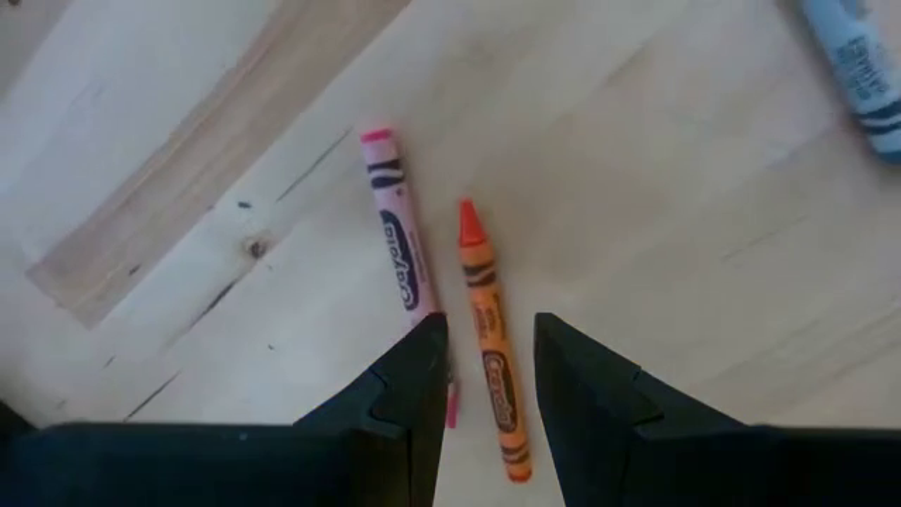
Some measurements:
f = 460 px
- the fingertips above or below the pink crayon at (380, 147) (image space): below
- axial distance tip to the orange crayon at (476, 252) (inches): 0.7
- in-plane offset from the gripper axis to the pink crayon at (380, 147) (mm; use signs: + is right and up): [-29, 42]
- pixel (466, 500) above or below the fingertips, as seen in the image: below
